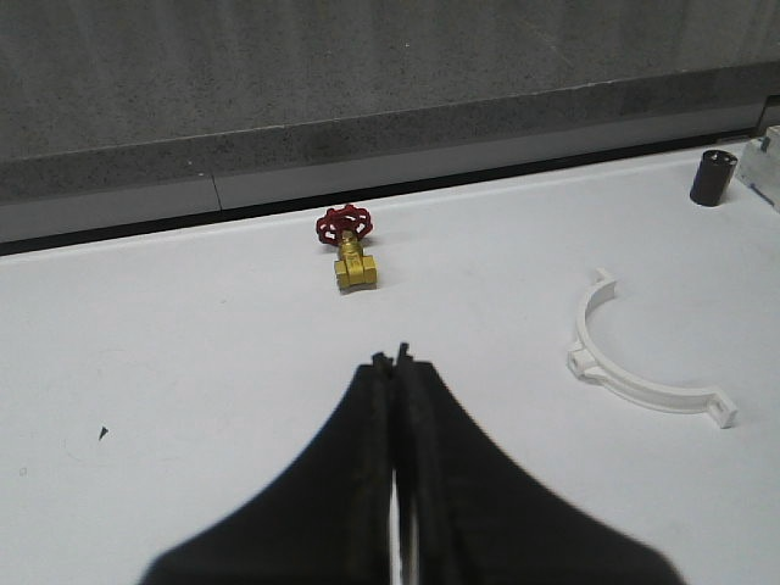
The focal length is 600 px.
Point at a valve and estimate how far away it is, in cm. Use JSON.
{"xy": [343, 228], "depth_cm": 54.3}
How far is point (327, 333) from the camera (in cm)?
48.2
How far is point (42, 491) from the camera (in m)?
0.386
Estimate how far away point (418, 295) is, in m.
0.512
